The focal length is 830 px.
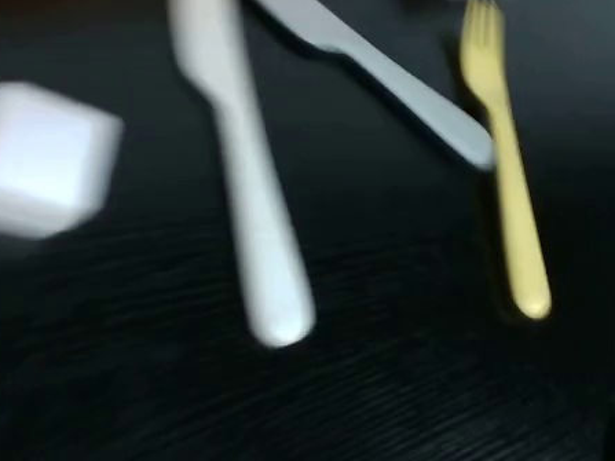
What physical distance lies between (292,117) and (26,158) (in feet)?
0.430

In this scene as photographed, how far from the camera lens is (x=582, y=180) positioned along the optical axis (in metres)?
0.454

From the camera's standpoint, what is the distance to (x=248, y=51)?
350 millimetres

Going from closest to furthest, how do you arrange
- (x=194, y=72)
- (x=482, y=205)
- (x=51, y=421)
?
(x=51, y=421)
(x=194, y=72)
(x=482, y=205)

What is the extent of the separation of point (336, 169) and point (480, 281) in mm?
88

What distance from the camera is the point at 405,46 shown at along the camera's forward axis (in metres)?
0.406

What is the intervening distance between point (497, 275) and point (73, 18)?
216 millimetres

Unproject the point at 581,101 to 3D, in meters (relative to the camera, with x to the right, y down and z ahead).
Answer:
(0.159, -0.075, 0.479)

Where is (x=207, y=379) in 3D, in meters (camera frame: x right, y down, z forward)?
(-0.035, 0.052, 0.291)

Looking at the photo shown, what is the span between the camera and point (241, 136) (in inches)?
13.12

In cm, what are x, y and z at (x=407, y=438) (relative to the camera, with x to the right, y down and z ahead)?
(4.0, 8.4, 33.2)

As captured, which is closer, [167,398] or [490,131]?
[167,398]

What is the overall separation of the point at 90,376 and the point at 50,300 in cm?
2.7

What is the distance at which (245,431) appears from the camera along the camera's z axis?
11.58 inches

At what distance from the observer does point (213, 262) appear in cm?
30.8

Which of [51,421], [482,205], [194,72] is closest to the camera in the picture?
[51,421]

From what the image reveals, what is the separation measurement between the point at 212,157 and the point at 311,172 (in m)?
0.046

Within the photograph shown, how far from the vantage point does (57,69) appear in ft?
0.984

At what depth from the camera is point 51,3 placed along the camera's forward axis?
308 millimetres

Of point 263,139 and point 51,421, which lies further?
point 263,139

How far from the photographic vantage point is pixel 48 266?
27.5 centimetres

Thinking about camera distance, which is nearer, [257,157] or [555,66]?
[257,157]

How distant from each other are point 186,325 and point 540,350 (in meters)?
0.183
